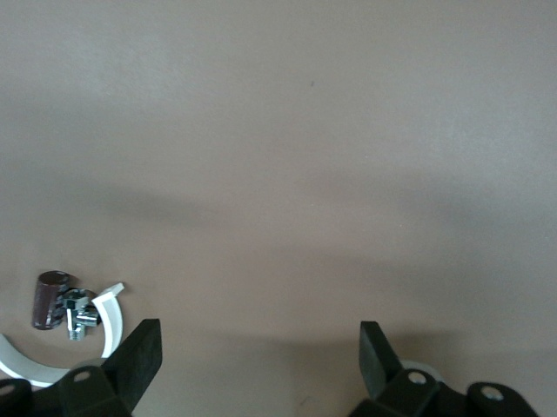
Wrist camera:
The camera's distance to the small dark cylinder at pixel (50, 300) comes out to 36.7 cm.
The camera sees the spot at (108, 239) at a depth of 37.3 cm.
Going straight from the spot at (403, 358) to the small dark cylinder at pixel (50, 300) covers 41.3 cm.
